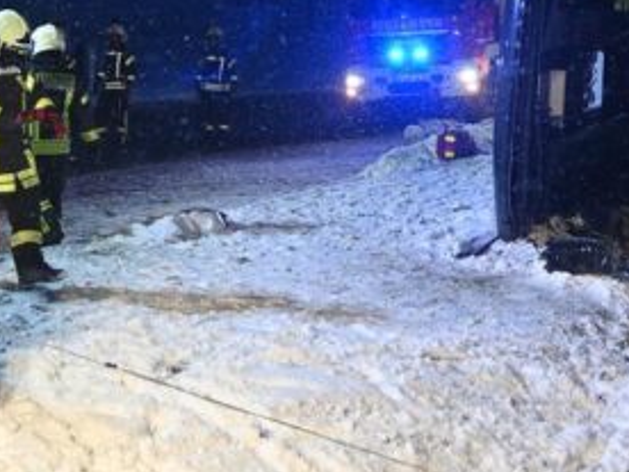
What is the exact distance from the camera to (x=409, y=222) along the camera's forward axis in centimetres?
1217

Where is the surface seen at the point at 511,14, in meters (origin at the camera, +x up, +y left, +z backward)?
(1.59, -1.42, -9.69)

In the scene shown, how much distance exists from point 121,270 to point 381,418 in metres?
3.90

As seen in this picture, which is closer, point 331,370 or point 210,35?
point 331,370

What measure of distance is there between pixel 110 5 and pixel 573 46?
43.6 meters

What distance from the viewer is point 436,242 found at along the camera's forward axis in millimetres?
11142

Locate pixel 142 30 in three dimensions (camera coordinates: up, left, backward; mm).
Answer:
(7726, 6420, -51721)

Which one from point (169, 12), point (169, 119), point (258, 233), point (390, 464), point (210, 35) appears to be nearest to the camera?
point (390, 464)

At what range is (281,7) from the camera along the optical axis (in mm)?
49230

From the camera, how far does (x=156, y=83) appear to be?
42443 millimetres

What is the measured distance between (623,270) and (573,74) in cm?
204

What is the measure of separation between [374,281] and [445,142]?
262 inches

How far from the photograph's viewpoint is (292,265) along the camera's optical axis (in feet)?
33.9

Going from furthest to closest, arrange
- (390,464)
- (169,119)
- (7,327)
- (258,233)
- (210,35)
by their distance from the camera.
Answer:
(169,119) → (210,35) → (258,233) → (7,327) → (390,464)

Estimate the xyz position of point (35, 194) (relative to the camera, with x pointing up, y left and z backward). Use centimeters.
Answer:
(28, 182, -925)

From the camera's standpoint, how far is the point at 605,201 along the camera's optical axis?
36.2 ft

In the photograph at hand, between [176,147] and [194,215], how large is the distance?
9518 mm

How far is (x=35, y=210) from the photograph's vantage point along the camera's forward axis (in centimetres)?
929

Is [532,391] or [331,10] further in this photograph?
[331,10]

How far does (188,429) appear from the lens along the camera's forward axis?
6.28 meters

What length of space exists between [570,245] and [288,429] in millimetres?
3883

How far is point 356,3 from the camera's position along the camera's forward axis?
2350cm

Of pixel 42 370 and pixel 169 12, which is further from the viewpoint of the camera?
pixel 169 12
